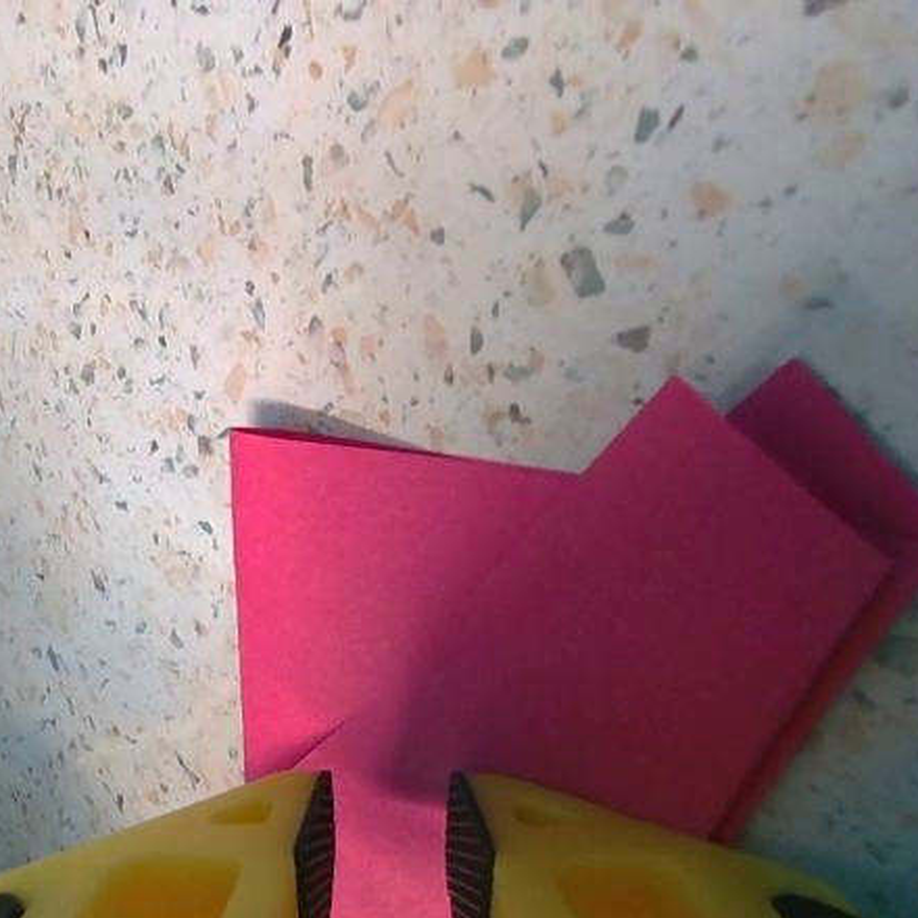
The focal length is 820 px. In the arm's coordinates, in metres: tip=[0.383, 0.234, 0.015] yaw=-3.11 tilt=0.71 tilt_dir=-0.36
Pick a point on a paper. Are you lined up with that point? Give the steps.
Paper: pixel (612, 635)
Where the gripper would land, going straight down: (421, 791)
Offset right in the image ≈ 0.024 m
Offset up in the image ≈ 0.025 m
Image right, in the arm's axes = (cos(yaw), sin(yaw)) = (cos(-3.11), sin(-3.11)) = (-1.000, -0.032)
Image up, in the arm's axes = (-sin(yaw), cos(yaw)) = (0.032, -1.000)
Move = offset right * image right + offset up * image up = 0.024 * (-1.000, -0.032) + 0.025 * (0.032, -1.000) = (-0.023, -0.026) m
New position = tip + move = (0.383, 0.234) + (-0.023, -0.026) = (0.360, 0.208) m
Distance to move = sqrt((-0.023)^2 + (-0.026)^2) = 0.035 m
Lined up (within 0.02 m)? 0.035 >= 0.02, so no
